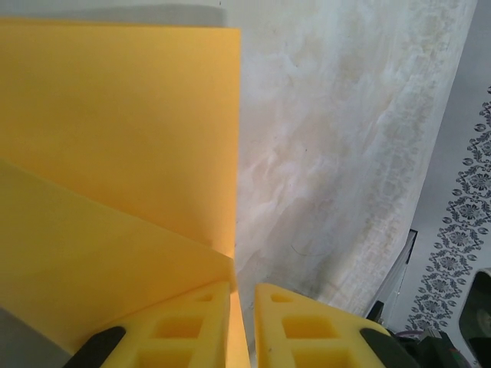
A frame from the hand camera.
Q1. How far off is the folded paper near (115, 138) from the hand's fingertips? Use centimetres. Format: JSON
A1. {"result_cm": 6.3}

